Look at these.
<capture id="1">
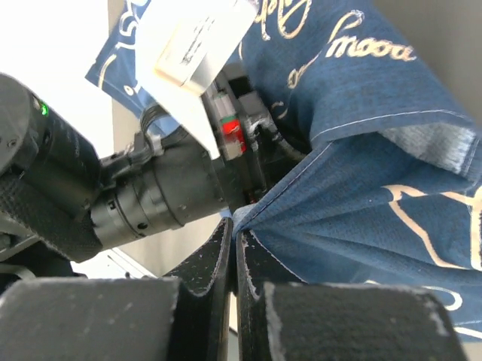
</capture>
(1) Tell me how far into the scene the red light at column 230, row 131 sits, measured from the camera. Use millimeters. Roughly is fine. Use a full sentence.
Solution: The red light at column 230, row 131 appears at a camera distance of 141 millimeters.
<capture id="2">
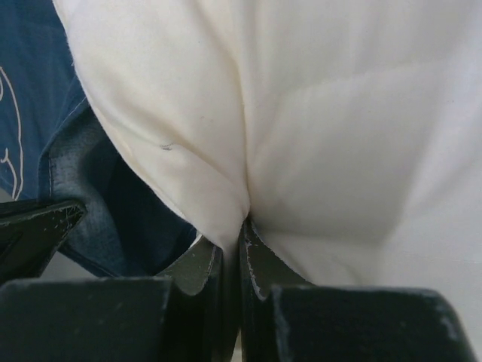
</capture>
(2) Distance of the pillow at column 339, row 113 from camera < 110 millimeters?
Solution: no
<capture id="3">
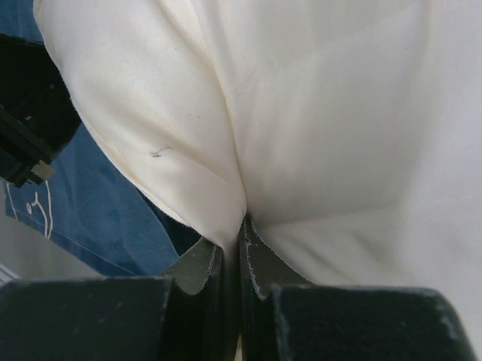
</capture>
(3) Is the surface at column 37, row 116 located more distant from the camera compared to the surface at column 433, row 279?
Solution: yes
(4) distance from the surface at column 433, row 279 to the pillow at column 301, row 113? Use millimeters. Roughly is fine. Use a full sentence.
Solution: The distance from the surface at column 433, row 279 to the pillow at column 301, row 113 is 102 millimeters.
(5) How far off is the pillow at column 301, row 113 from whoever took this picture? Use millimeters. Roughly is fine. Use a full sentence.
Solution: The camera is separated from the pillow at column 301, row 113 by 148 millimeters.
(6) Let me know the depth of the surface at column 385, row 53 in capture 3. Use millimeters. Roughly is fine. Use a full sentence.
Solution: From where the picture was taken, the surface at column 385, row 53 in capture 3 is about 128 millimeters away.
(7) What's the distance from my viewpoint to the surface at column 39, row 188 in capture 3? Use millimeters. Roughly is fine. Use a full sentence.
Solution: The surface at column 39, row 188 in capture 3 lies at roughly 424 millimeters from the camera.
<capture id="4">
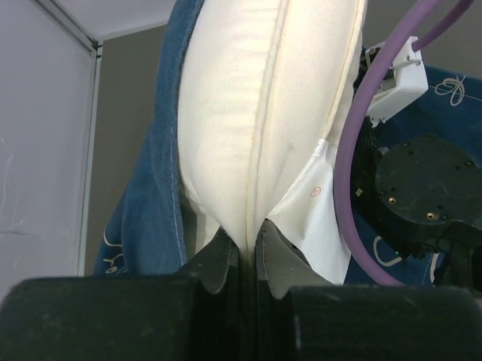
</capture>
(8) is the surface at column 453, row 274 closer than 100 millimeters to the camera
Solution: no
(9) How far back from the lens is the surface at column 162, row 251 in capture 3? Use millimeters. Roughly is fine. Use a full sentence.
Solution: The z-distance from the camera to the surface at column 162, row 251 in capture 3 is 288 millimeters.
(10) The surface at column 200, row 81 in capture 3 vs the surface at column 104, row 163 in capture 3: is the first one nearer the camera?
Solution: yes
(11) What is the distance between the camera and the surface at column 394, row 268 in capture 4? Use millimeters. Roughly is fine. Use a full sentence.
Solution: Along the camera's viewing axis, the surface at column 394, row 268 in capture 4 is 364 millimeters out.
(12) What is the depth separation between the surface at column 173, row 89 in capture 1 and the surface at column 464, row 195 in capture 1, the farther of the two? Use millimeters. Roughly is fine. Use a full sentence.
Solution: Behind the surface at column 173, row 89 in capture 1, at a greater camera distance, sits the surface at column 464, row 195 in capture 1, by 40 millimeters.
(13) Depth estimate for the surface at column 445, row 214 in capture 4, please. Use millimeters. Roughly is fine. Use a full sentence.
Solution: Looking through the camera, the surface at column 445, row 214 in capture 4 is about 175 millimeters away.
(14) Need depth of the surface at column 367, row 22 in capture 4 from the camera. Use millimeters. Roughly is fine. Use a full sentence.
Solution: The photo places the surface at column 367, row 22 in capture 4 at a depth of 575 millimeters.
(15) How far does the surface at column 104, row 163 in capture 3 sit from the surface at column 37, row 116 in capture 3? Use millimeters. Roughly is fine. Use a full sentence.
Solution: As the crow flies, the surface at column 37, row 116 in capture 3 to the surface at column 104, row 163 in capture 3 is 159 millimeters.
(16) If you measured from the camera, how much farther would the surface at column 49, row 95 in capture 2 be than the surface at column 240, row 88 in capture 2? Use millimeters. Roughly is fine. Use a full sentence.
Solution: Depth-wise, the surface at column 49, row 95 in capture 2 exceeds the surface at column 240, row 88 in capture 2 by 175 millimeters.
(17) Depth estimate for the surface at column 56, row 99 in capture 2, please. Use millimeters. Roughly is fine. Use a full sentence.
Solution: By my estimate, the surface at column 56, row 99 in capture 2 is 310 millimeters from the camera.
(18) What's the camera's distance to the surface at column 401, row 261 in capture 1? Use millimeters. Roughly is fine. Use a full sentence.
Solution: Looking through the camera, the surface at column 401, row 261 in capture 1 is about 178 millimeters away.
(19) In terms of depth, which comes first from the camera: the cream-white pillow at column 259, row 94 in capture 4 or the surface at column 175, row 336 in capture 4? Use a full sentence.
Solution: Between the surface at column 175, row 336 in capture 4 and the cream-white pillow at column 259, row 94 in capture 4, the nearer to the camera turns out to be the surface at column 175, row 336 in capture 4.
